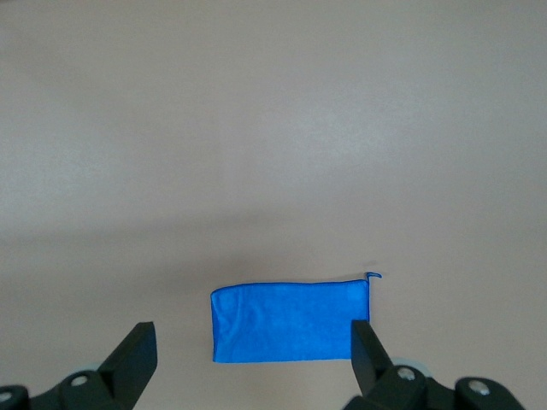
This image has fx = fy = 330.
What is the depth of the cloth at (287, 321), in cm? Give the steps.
Actual span ≈ 28.9 cm
Edge pixels: (212, 324), (368, 319)
Apparent span = sqrt((368 - 212)^2 + (324 - 319)^2) = 156 px
Distance = focal length * actual span / apparent span = 330 * 28.9 / 156 = 61.1 cm
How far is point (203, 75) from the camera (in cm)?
56.9
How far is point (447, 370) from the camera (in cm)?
61.4
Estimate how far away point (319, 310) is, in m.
0.609
